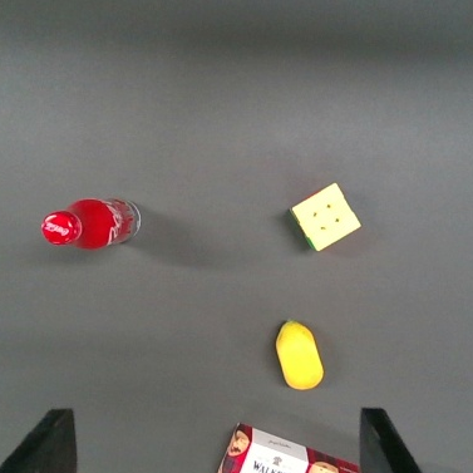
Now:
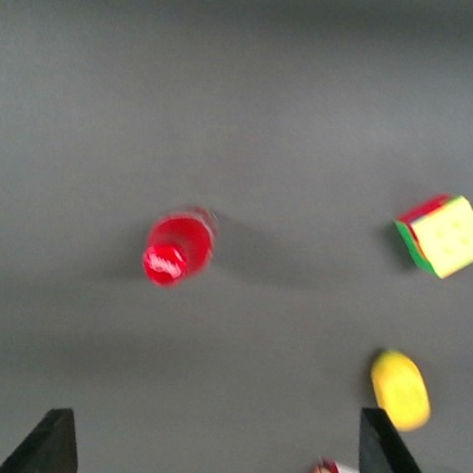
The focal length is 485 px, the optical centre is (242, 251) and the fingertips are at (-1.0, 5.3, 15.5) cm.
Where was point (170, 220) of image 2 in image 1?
[99, 211]
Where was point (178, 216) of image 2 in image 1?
[106, 208]
